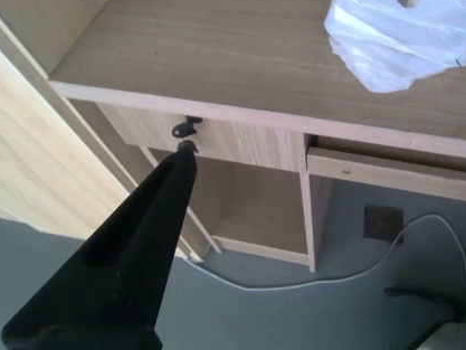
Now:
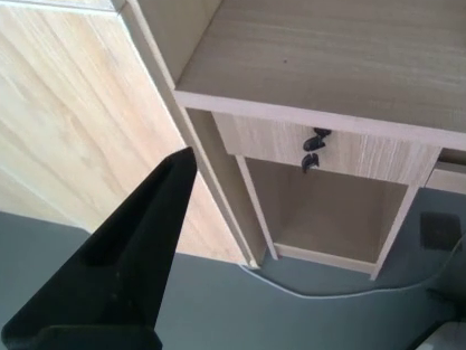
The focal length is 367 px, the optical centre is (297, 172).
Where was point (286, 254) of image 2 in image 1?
[228, 247]
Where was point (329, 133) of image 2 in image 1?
[199, 121]
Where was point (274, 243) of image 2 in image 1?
[212, 235]
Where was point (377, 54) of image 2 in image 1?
[244, 44]
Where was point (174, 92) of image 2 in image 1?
[49, 82]
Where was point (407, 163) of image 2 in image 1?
[280, 149]
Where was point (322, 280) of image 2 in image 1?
[263, 272]
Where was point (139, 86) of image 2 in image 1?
[9, 76]
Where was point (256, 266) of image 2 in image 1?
[199, 259]
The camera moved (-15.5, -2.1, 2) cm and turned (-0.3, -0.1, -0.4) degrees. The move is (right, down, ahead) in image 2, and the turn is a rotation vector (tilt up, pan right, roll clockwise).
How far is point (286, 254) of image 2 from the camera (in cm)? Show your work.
Match in image 1: (228, 247)
Lens distortion: small
With the camera's turn undone = (228, 247) rotated by (0.3, 0.1, 0.4) degrees = (228, 244)
Parallax in x = 228 − 286 = -58 px
Pixels from centre = 228 − 297 = -69 px
Depth = (focal length × move right − pixels from centre × move ahead) ÷ parallax = (367 × (-15.5) − (-69) × 2) ÷ (-58) = (-5688.5 − (-138)) ÷ (-58) = -5550.5 ÷ (-58) = 95.7 cm
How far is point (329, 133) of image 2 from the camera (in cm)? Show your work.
Match in image 1: (199, 121)
Lens distortion: small
With the camera's turn undone = (199, 121) rotated by (0.3, 0.1, 0.4) degrees = (200, 118)
Parallax in x = 200 − 329 = -129 px
Pixels from centre = 200 − 297 = -97 px
Depth = (focal length × move right − pixels from centre × move ahead) ÷ parallax = (367 × (-15.5) − (-97) × 2) ÷ (-129) = (-5688.5 − (-194)) ÷ (-129) = -5494.5 ÷ (-129) = 42.6 cm
